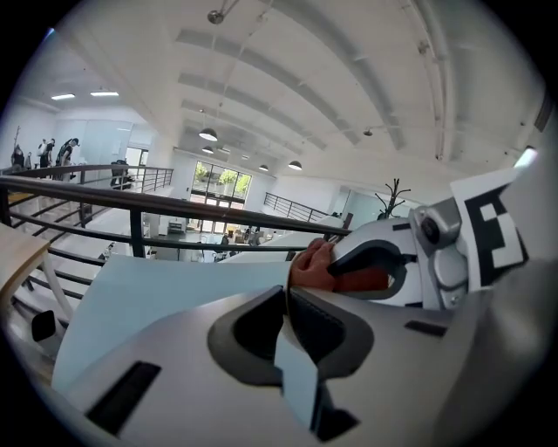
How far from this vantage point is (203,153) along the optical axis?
5591 millimetres

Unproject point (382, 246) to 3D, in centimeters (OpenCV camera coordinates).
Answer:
(8.7, 2.2, 9.6)

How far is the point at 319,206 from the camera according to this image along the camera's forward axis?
16.868 ft

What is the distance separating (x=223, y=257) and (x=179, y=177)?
4789mm

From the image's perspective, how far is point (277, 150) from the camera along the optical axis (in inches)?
238.50

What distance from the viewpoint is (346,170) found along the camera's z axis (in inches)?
167.14

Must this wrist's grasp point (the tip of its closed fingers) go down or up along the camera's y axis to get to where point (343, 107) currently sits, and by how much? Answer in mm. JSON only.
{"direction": "up", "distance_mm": 2893}

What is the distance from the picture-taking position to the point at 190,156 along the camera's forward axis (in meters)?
5.594

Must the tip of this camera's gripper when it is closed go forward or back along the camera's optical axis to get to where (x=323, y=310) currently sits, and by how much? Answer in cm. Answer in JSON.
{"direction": "back", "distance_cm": 4.2}

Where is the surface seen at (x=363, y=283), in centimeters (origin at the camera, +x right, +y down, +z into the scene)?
(8.1, 6.1, 11.0)

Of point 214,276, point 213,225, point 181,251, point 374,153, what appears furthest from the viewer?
point 213,225

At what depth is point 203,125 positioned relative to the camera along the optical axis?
4.309 m

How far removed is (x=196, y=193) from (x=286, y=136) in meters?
5.483

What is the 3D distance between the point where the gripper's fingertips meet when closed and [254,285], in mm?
530

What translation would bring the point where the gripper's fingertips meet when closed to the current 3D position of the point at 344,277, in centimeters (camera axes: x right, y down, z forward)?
(5.5, 0.2, 0.8)

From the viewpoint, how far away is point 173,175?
5.404m

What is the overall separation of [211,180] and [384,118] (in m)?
7.592

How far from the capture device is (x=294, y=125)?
3.928 metres

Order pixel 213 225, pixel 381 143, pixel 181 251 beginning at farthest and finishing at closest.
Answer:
pixel 213 225
pixel 181 251
pixel 381 143

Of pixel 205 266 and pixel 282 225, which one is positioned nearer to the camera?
pixel 205 266

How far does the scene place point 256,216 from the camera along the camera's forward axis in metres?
0.761

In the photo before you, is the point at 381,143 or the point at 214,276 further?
the point at 381,143

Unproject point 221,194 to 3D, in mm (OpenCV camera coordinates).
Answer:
(-3352, -1557, 6994)

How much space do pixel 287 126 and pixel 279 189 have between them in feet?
11.510

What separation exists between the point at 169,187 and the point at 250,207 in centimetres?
438.3

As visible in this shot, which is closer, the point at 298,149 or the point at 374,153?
the point at 374,153

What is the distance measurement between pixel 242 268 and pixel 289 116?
4.703 metres
